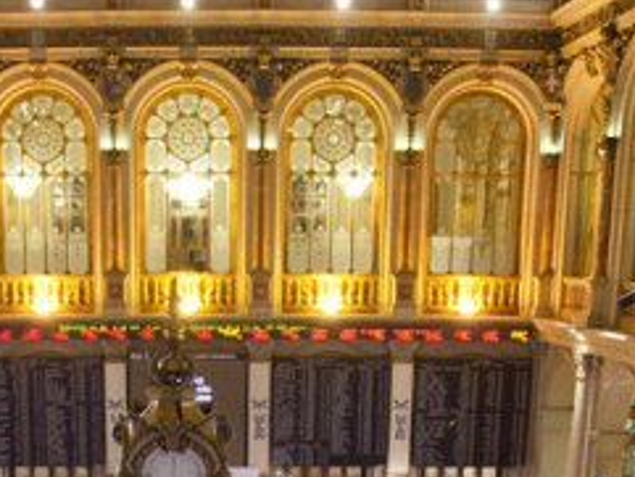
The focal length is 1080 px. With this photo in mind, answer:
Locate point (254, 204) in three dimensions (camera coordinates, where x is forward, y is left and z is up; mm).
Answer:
(21384, 1249, 670)

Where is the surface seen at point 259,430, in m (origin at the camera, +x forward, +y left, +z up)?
(21.38, 1.14, -3.84)

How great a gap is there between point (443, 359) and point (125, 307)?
6455 millimetres

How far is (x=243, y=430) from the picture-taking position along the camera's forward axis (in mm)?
21498

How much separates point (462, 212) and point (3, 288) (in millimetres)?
9339

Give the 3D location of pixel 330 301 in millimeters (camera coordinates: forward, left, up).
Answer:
(21701, -259, -1266)

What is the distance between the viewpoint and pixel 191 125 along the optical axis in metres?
21.5

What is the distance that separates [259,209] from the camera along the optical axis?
21.5 m

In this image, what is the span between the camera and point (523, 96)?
21.9 meters

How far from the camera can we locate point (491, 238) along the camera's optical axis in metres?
22.4

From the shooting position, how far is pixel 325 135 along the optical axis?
21.9 m

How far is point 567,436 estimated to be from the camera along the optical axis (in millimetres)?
22114

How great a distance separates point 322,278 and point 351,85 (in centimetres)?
379

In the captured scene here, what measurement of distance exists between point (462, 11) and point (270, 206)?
17.0 ft

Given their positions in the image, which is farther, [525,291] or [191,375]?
[525,291]

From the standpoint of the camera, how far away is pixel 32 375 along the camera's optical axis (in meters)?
21.0

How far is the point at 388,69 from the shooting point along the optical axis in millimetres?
21589

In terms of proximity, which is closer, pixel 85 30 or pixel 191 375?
pixel 191 375

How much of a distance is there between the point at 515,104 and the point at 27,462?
39.4 feet

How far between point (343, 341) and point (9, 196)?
7313mm
